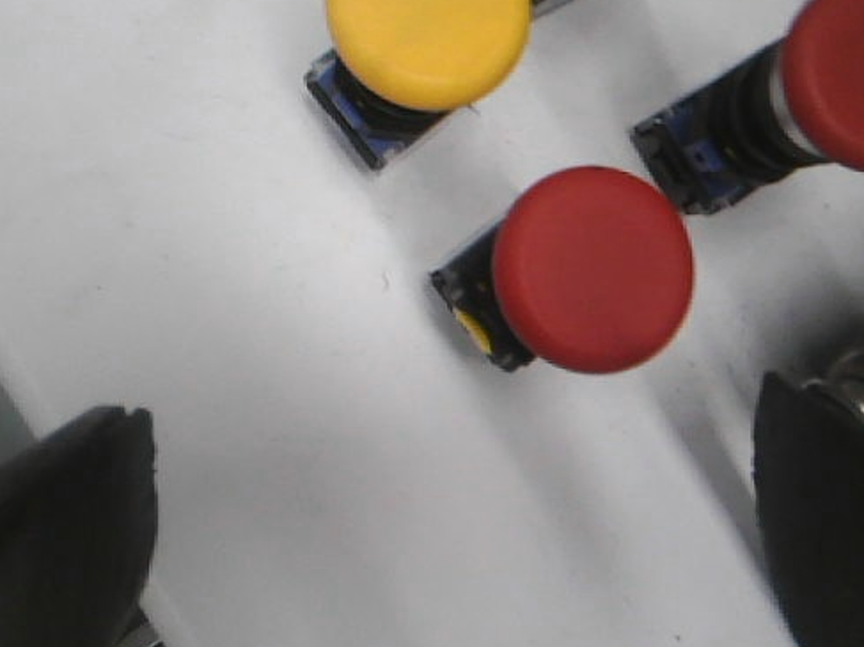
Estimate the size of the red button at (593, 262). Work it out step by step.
Actual span ≈ 3.8 cm
Endpoints: (593, 167), (593, 371)
Span in the image = 371 - 167 = 204 px
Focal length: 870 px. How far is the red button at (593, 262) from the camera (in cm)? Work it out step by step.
Depth = focal length · actual span / span in the image = 870 · 3.8 / 204 = 16.2 cm
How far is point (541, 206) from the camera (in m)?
0.161
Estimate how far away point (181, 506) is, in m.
0.214
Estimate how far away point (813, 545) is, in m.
0.092
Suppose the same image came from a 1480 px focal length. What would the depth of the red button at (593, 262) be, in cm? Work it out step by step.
Depth = focal length · actual span / span in the image = 1480 · 3.8 / 204 = 27.6 cm
